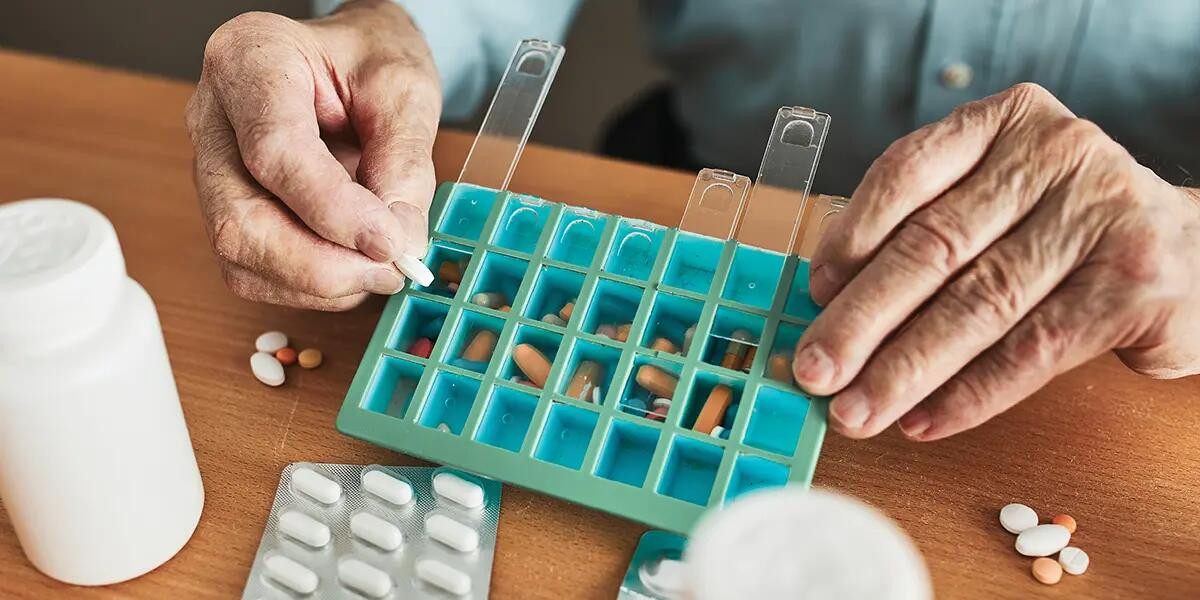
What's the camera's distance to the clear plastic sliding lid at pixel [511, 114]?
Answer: 79.3 cm
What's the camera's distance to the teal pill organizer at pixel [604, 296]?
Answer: 72.5 cm
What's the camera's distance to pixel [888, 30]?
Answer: 89.7 cm
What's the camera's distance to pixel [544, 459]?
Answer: 67.9 cm
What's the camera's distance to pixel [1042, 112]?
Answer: 69.2 cm
